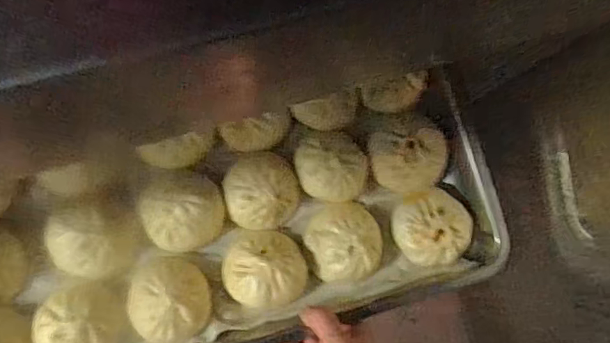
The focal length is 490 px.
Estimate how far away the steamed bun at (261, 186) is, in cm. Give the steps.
Endpoints: (223, 190), (300, 190)
Physical size: about 8.1 cm
Size in pixels = 300 - 223 = 77 px
Depth = focal length * physical size / size in pixels = 490 * 8.1 / 77 = 51.5 cm
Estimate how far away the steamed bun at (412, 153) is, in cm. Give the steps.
Endpoints: (367, 150), (448, 150)
Physical size: about 8.9 cm
Size in pixels = 448 - 367 = 81 px
Depth = focal length * physical size / size in pixels = 490 * 8.9 / 81 = 53.8 cm
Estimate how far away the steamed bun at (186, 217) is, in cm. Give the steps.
Endpoints: (136, 209), (225, 209)
Physical size: about 9.1 cm
Size in pixels = 225 - 136 = 89 px
Depth = focal length * physical size / size in pixels = 490 * 9.1 / 89 = 50.1 cm
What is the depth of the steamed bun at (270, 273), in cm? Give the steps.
Endpoints: (221, 268), (308, 268)
Physical size: about 9.0 cm
Size in pixels = 308 - 221 = 87 px
Depth = focal length * physical size / size in pixels = 490 * 9.0 / 87 = 50.7 cm
